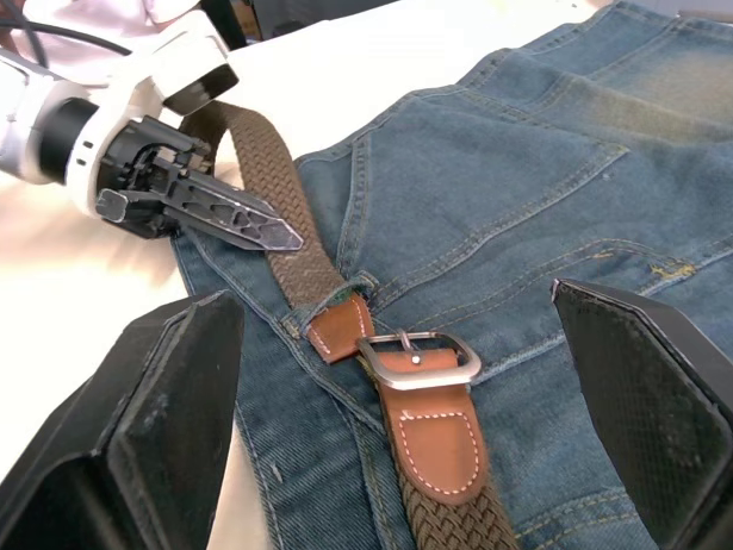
Q: Camera-to-spot at column 94, row 318 range?
1: 25.3 centimeters 2: 74.6 centimeters 3: 36.3 centimeters 4: 52.0 centimeters
A: 1
Q: Camera-to-buckle at column 414, row 360 range?
1: 9.9 centimeters 2: 5.6 centimeters 3: 17.4 centimeters 4: 3.2 centimeters
A: 3
Q: Camera-to-spot at column 503, row 118 range?
1: 20.0 centimeters 2: 35.4 centimeters
A: 2
Q: Camera-to-spot at column 294, row 512 range?
1: 21.9 centimeters 2: 15.4 centimeters 3: 10.8 centimeters
A: 2
Q: Camera-to-spot at column 535, row 341 range?
1: 19.6 centimeters 2: 4.4 centimeters 3: 9.3 centimeters 4: 41.2 centimeters
A: 1
